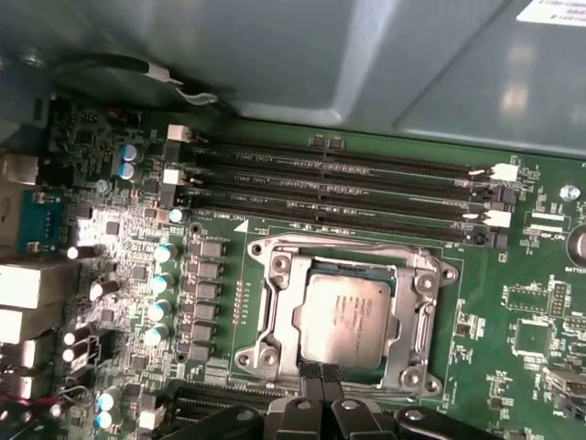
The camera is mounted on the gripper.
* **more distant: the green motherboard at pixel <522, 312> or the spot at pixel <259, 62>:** The green motherboard at pixel <522, 312>.
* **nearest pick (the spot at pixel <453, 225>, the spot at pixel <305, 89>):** The spot at pixel <305, 89>.
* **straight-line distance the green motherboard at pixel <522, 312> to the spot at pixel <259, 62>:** 166mm.
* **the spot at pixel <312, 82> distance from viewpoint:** 135mm.
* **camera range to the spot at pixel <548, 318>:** 175mm.
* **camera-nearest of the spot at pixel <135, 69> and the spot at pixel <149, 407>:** The spot at pixel <135, 69>.
